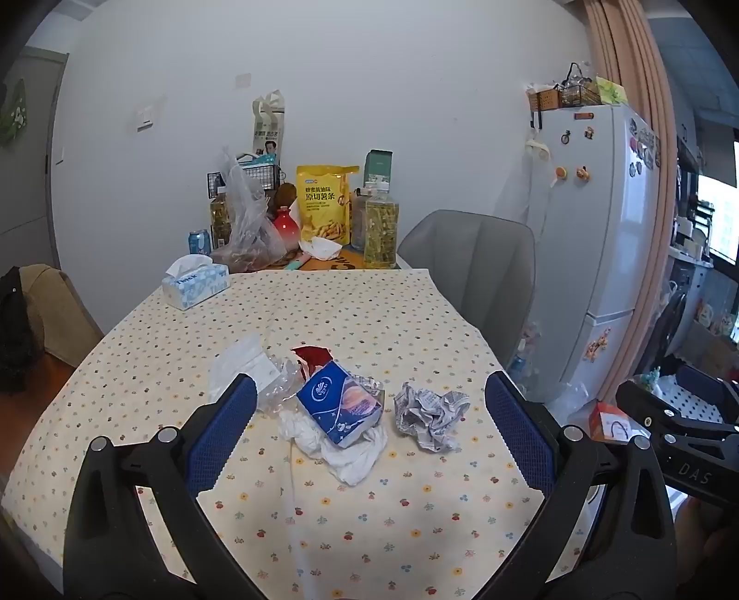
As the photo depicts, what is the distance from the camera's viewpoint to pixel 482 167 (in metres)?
1.104

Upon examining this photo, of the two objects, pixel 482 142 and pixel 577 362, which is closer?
pixel 577 362

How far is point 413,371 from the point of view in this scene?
1.200 ft

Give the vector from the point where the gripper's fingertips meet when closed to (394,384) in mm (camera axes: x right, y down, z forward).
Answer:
(32, 75, 210)

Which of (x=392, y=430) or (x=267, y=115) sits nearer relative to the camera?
(x=392, y=430)

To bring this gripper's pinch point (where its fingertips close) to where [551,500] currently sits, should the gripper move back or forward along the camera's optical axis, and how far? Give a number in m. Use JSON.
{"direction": "back", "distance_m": 0.090}

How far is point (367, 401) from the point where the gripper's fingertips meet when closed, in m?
0.121

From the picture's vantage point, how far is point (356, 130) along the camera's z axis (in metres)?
0.979

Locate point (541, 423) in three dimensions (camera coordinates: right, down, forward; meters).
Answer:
(0.052, 0.039, 0.069)

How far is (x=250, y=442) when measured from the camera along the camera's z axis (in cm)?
23.9

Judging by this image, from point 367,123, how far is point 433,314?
0.853 meters

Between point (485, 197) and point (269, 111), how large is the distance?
968 mm

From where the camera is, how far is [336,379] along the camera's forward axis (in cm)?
25.8

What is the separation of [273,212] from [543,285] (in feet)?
3.867

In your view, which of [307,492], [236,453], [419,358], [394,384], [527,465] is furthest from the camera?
[419,358]

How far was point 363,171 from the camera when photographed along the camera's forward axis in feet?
3.431

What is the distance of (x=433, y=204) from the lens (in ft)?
3.747

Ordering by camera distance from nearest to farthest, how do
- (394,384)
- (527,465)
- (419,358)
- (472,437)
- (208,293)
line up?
(527,465) → (472,437) → (394,384) → (419,358) → (208,293)

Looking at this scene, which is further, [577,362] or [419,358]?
[577,362]

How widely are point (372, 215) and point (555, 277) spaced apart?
0.895 meters

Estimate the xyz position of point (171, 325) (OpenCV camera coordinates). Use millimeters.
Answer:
(-363, 55, 428)

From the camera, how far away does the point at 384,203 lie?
681 millimetres

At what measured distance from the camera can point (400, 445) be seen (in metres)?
0.252

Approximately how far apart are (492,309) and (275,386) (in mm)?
723

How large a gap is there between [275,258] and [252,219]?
0.421 feet

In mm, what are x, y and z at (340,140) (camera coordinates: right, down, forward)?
(-113, -603, 985)

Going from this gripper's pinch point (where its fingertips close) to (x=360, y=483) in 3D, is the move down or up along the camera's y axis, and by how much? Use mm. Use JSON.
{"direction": "down", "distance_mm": 130}
